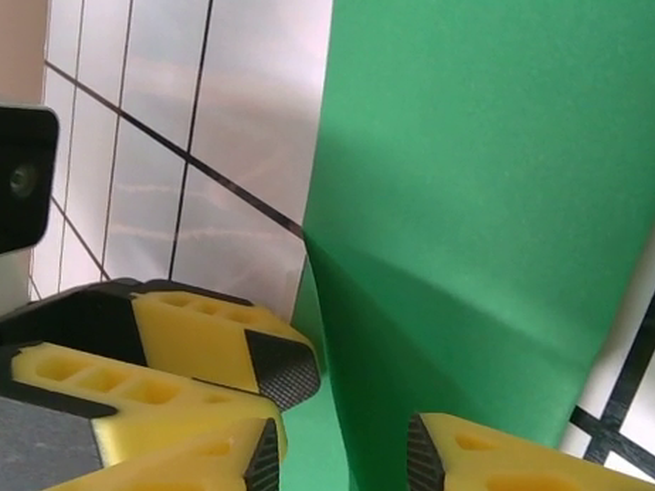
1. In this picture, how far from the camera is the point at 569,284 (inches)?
about 4.4 inches
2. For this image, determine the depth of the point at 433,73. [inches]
about 5.4 inches
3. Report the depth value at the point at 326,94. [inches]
about 6.7 inches
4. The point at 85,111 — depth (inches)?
about 14.9 inches
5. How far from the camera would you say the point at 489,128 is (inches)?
about 4.9 inches
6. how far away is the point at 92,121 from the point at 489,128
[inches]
about 12.3 inches
